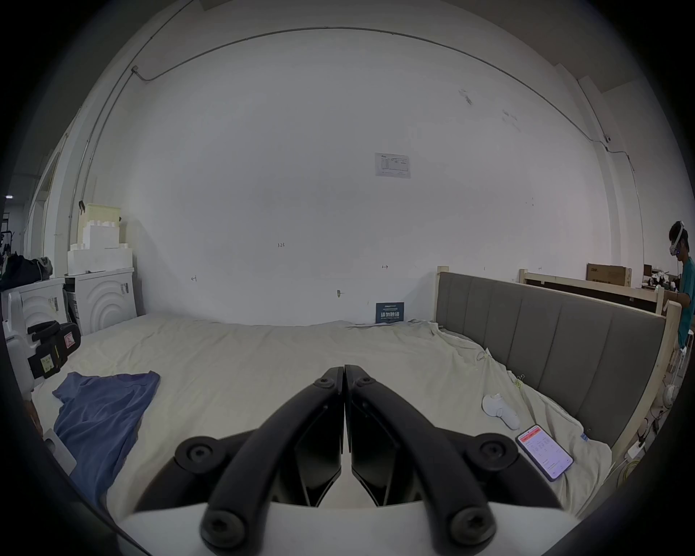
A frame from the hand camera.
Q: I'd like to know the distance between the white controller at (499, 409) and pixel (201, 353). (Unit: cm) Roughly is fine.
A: 103 cm.
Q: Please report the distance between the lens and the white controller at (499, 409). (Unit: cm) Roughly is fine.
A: 35 cm.
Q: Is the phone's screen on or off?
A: It's on
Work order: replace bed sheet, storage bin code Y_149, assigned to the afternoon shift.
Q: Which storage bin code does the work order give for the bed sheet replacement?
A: The work order gives the storage bin code as Y_149.
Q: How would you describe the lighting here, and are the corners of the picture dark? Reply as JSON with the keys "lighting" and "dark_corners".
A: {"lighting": "dim", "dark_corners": true}
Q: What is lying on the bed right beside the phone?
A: A white handheld device, which looks like a controller, is lying next to the phone.
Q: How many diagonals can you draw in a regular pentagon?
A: A regular pentagon has five diagonals.
